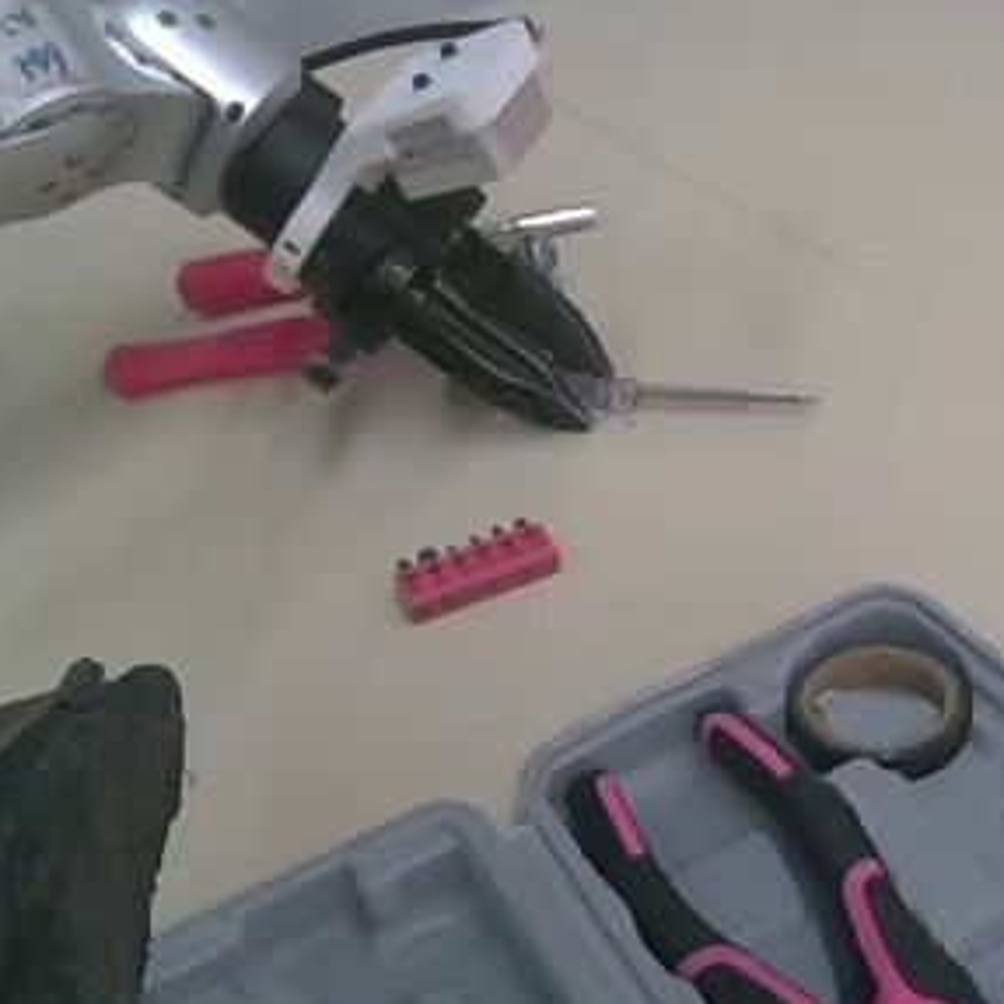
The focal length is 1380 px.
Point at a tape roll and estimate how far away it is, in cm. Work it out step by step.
Pixel: (883, 669)
Endpoints: (792, 699), (970, 719)
Size in pixels = √((970 - 792)² + (719 - 699)²) = 179 px
True size ≈ 4.3 cm
Depth = focal length · true size / size in pixels = 1380 · 4.3 / 179 = 33.2 cm
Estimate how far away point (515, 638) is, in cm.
39.6
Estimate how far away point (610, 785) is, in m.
0.33
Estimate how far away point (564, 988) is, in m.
0.29
